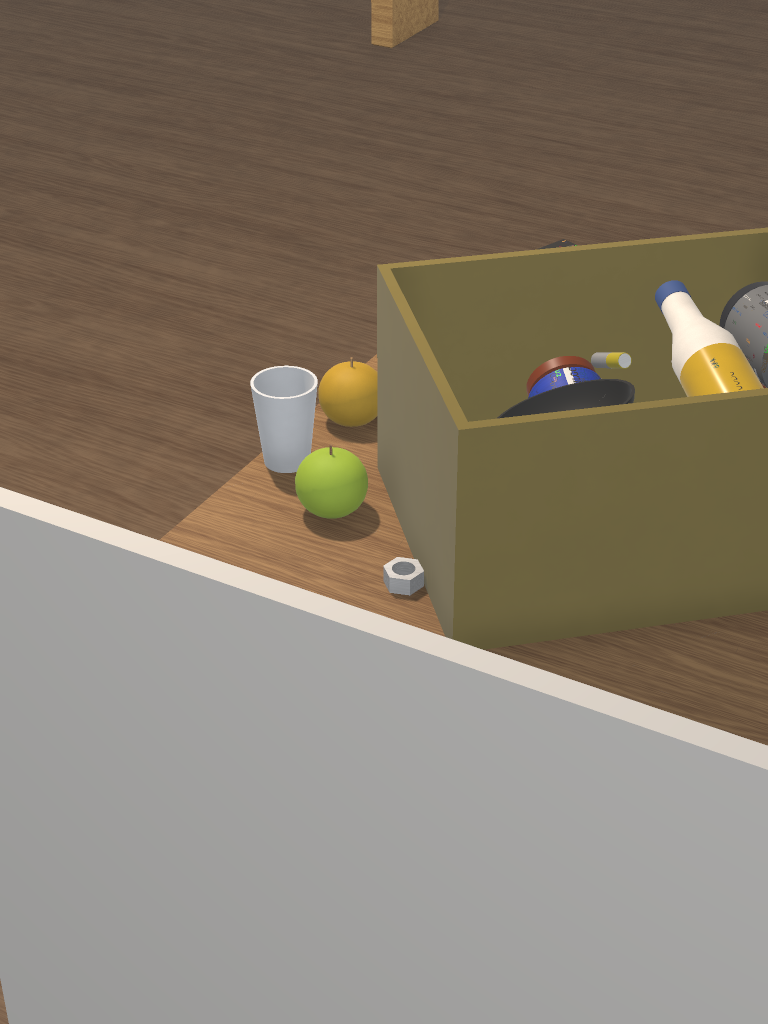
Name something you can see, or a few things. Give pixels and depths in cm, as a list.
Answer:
- battery (611, 360): 151.0 cm
- nut (403, 576): 147.7 cm

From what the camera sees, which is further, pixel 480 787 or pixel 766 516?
pixel 766 516

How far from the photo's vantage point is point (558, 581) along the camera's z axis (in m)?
1.395

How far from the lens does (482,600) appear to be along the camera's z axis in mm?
1388

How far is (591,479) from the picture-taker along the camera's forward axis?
52.92 inches

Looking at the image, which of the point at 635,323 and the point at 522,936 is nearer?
the point at 522,936

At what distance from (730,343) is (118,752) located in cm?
63.0

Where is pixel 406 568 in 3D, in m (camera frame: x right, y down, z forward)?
(0.020, 0.051, 1.499)

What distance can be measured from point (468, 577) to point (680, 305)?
348 millimetres

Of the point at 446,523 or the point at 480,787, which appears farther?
the point at 446,523

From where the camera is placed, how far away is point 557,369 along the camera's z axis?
1525 mm

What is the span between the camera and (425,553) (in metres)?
1.474

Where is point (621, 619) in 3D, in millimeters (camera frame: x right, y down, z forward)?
(203, 92, 1433)

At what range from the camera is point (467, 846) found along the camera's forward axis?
113.0 cm

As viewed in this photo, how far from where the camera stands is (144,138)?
13.263 ft

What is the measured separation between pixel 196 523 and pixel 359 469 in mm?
163

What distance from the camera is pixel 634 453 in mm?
1339

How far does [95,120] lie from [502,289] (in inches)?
110.64
